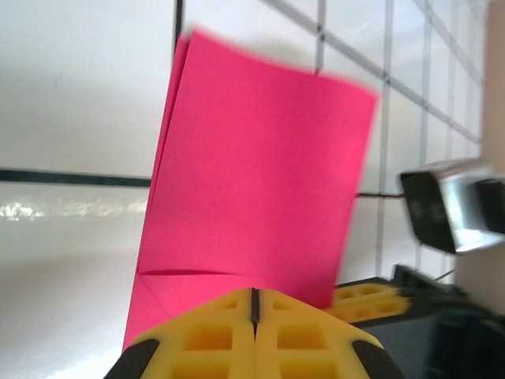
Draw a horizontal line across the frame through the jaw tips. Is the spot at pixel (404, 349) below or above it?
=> Below.
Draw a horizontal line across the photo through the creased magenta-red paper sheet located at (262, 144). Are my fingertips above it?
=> No.
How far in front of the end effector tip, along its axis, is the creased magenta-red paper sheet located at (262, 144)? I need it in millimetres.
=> Roughly 78 mm.
